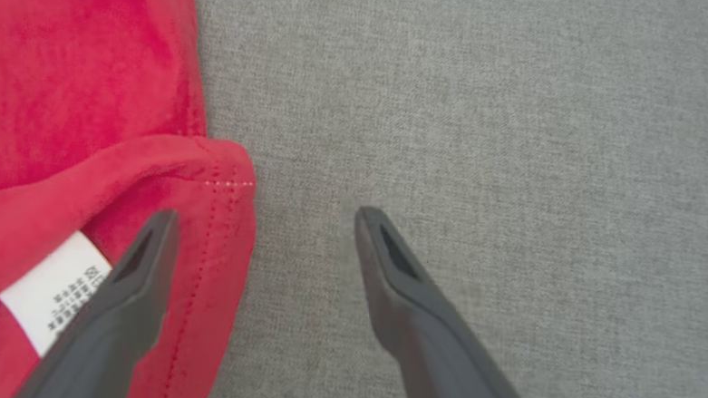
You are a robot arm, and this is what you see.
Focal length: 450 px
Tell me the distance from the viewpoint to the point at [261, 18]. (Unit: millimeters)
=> About 171 mm
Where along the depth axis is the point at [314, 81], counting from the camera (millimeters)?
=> About 166 mm
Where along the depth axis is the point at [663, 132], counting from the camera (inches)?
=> About 7.3 in
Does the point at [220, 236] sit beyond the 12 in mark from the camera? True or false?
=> False
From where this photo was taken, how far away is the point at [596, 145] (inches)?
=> About 7.0 in
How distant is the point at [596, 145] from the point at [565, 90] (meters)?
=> About 0.024 m
